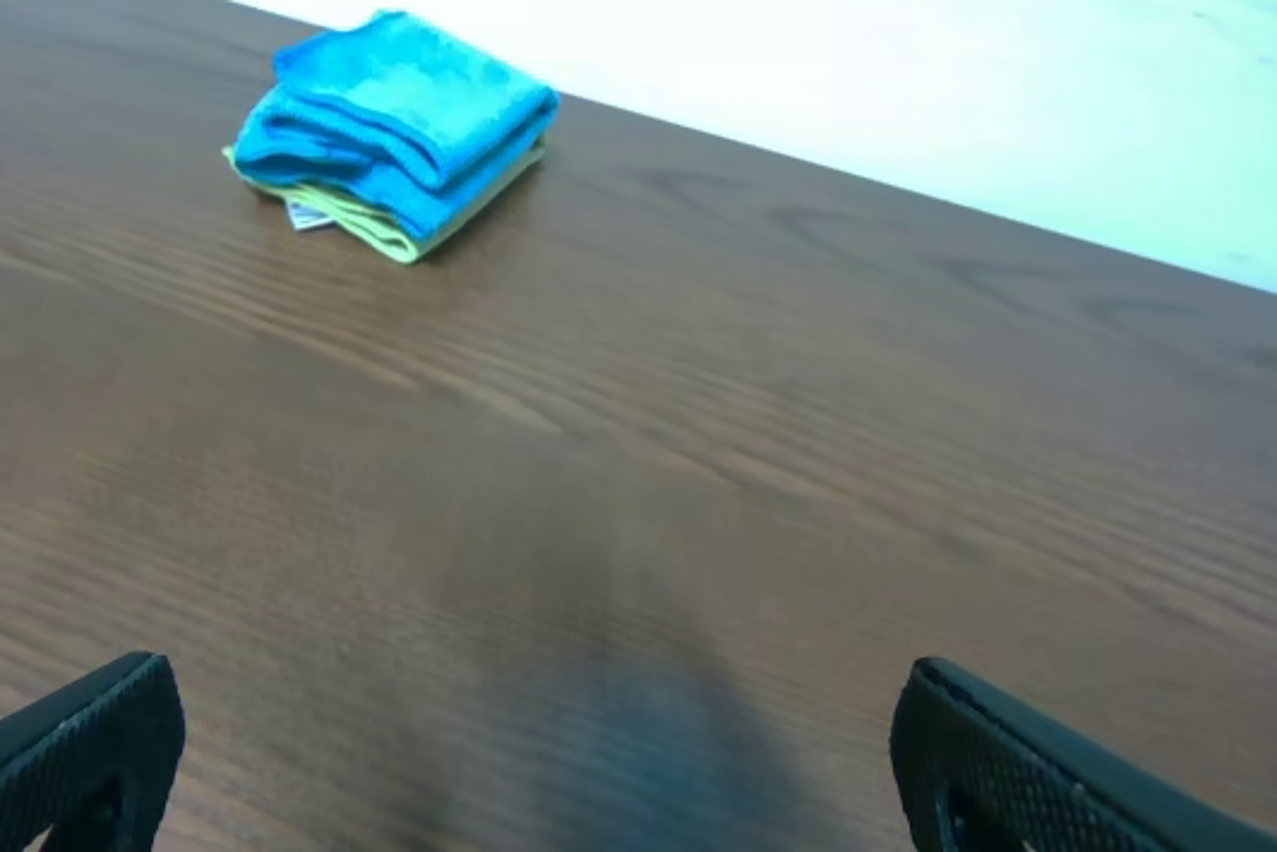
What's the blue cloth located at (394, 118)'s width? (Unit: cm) About 11.2cm
